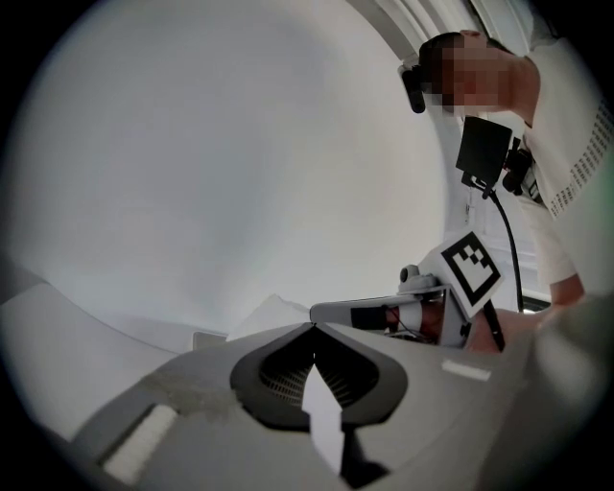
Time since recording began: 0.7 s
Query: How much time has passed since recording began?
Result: 0.7 s
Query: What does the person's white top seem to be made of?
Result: It seems to be made of fabric.
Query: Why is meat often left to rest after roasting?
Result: Resting helps the meat hold on to its juices when it is cut.
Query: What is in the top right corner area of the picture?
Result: A person with a blurred face
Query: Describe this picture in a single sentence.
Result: A wide-angle wrist view shows black gripper fingers at the bottom, with a person in a white top on the right near a device bearing a black-and-white square marker, against a pale background.
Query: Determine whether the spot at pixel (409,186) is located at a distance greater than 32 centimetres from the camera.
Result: yes
